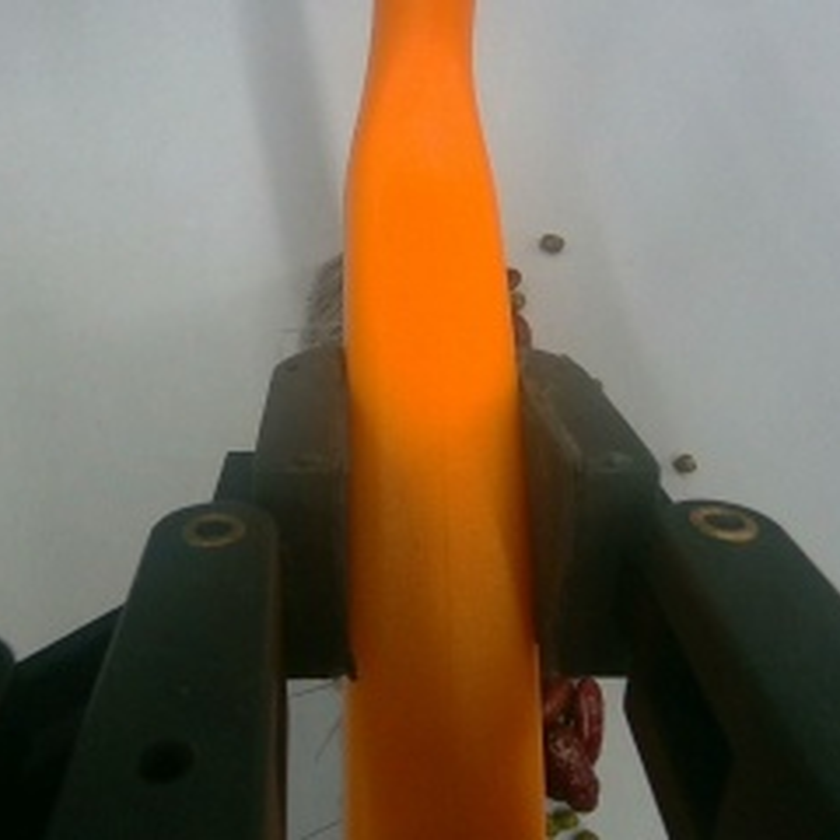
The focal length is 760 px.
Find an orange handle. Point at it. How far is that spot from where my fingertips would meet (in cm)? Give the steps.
Where the fingertips would meet: at (426, 464), depth ≈ 11.2 cm
Orange handle: at (442, 694), depth ≈ 8.1 cm
Forward = object depth - fingertip depth = 8.1 - 11.2 = -3.1 cm
Right of the fingertips ≈ -0.1 cm
Down from the fingertips ≈ 2.3 cm
Total distance = √(forward² + right² + down²) = √((-3.1)² + (-0.1)² + 2.3²) = 3.9 cm
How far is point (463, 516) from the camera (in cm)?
8.6
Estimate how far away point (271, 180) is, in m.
0.183
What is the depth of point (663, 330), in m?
0.172
